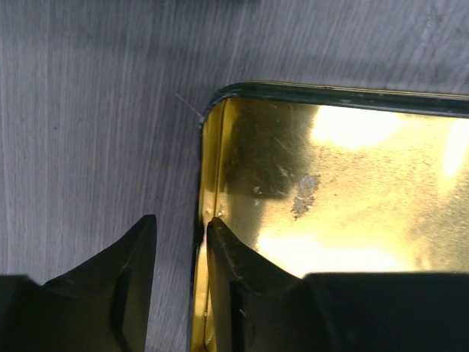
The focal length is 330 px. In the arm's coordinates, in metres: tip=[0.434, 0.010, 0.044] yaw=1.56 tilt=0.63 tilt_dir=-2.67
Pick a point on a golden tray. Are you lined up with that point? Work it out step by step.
Golden tray: at (323, 90)
Where the gripper would land if lowered straight down: (197, 202)
Gap right in the image ≈ 0.055 m
Gap up in the image ≈ 0.059 m
Image right, in the arm's axes = (cos(yaw), sin(yaw)) = (cos(1.56), sin(1.56)) = (0.011, 1.000)
Image up, in the arm's axes = (-sin(yaw), cos(yaw)) = (-1.000, 0.011)
Move = gap right × image right + gap up × image up = 0.055 × (0.011, 1.000) + 0.059 × (-1.000, 0.011) = (-0.058, 0.056) m
New position = tip + move = (0.434, 0.010) + (-0.058, 0.056) = (0.376, 0.066) m
Length of the move = √((-0.058)² + 0.056²) = 0.081 m
Lined up (within 0.02 m)? 0.081 ≥ 0.02, so no
